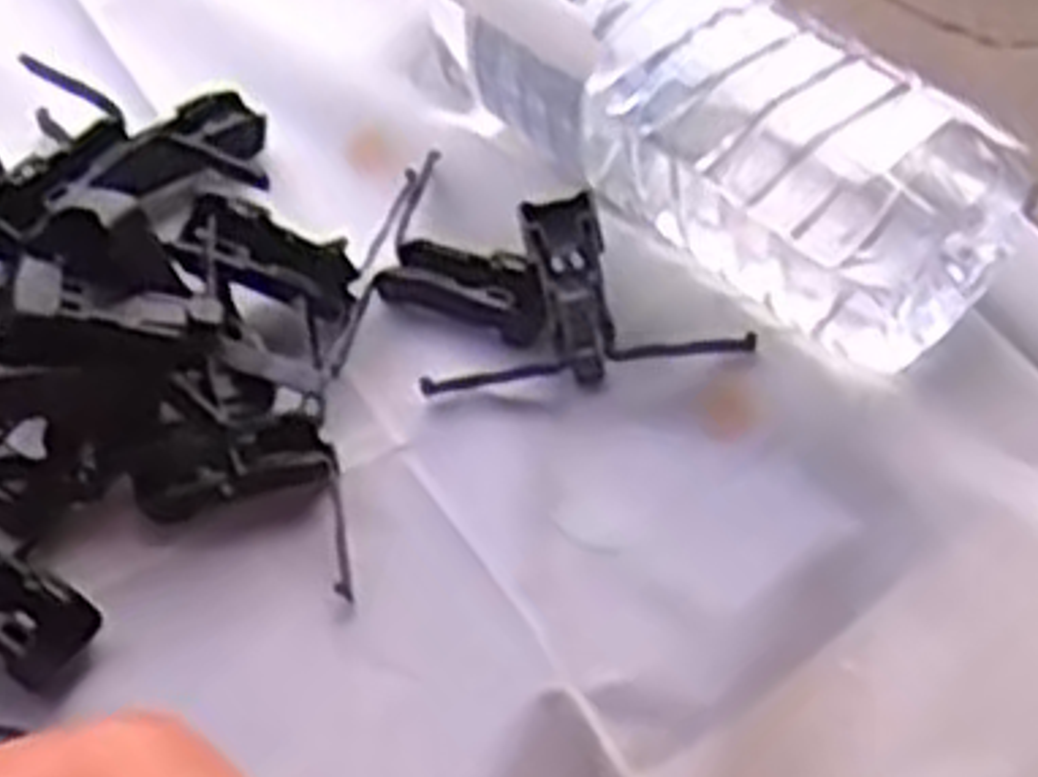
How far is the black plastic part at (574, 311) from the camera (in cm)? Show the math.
Endpoints: (373, 284), (754, 349)
Actual size ≈ 10.0 cm
Size in pixels = √((754 - 373)² + (349 - 284)²) = 387 px
Focal length ≈ 1620 px
Depth = focal length × actual size / size in pixels = 1620 × 10.0 / 387 = 41.9 cm
